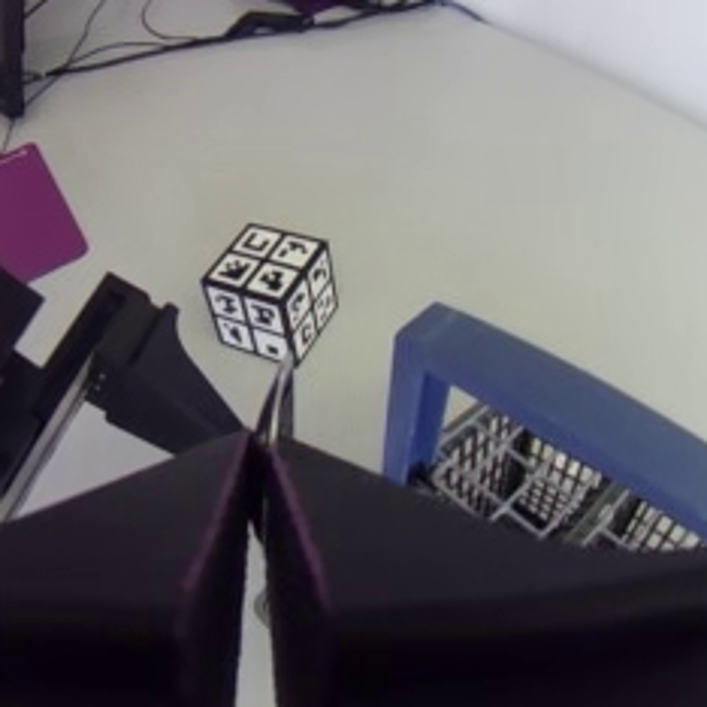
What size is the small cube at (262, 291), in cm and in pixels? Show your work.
Real span ≈ 9.1 cm
Edges: (204, 279), (337, 308)
Span in pixels = sqrt((337 - 204)^2 + (308 - 279)^2) = 136 px
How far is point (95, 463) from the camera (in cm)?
40.7
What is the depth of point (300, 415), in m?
0.409
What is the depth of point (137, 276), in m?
0.534
